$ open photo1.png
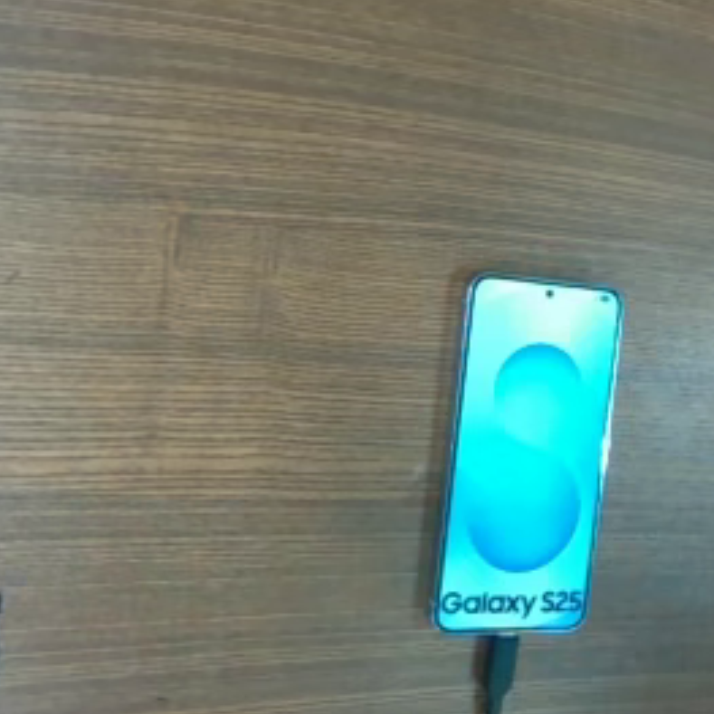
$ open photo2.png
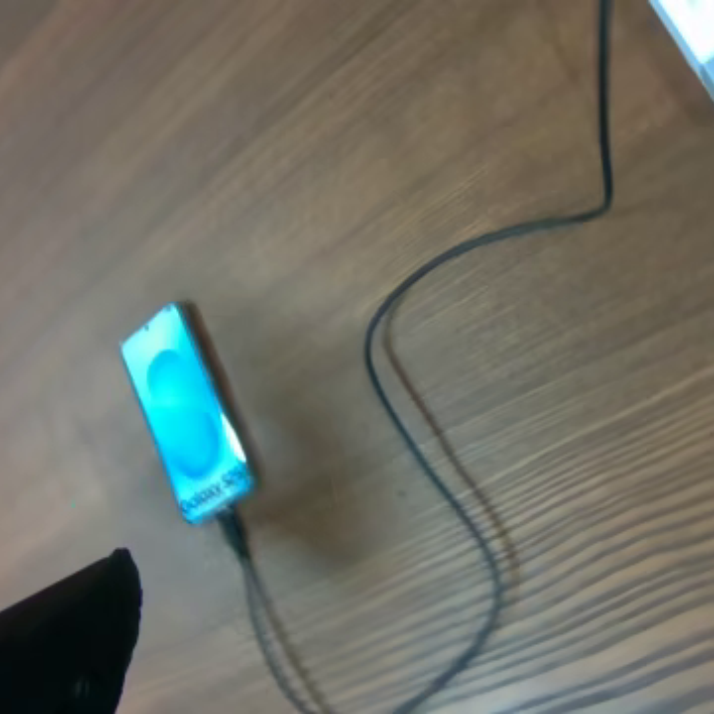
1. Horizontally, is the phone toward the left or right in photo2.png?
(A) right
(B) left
B
